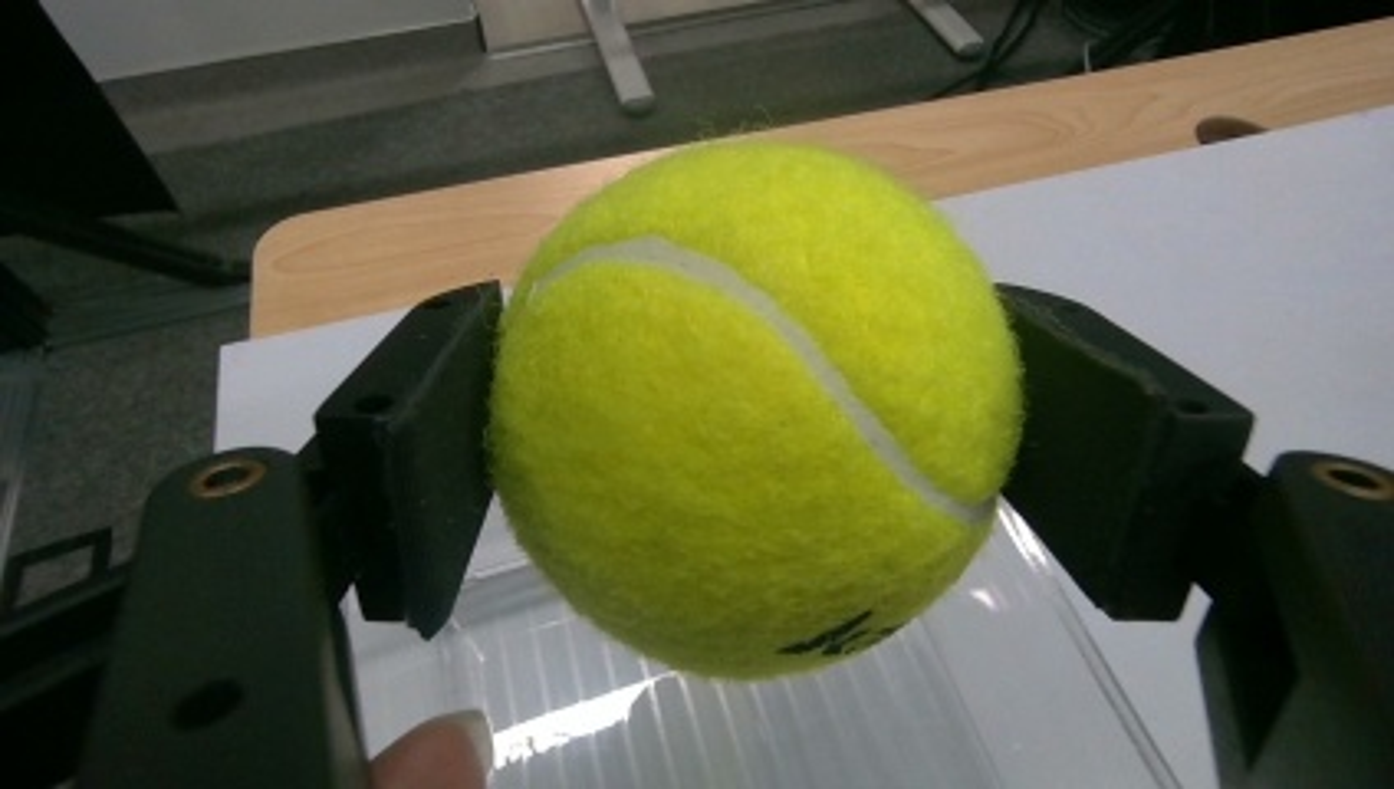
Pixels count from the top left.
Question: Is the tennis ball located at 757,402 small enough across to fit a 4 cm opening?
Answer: Nope.

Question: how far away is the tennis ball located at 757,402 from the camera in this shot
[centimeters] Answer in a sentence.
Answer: Seen from the camera, the tennis ball located at 757,402 lies at a depth of 7.5 cm.

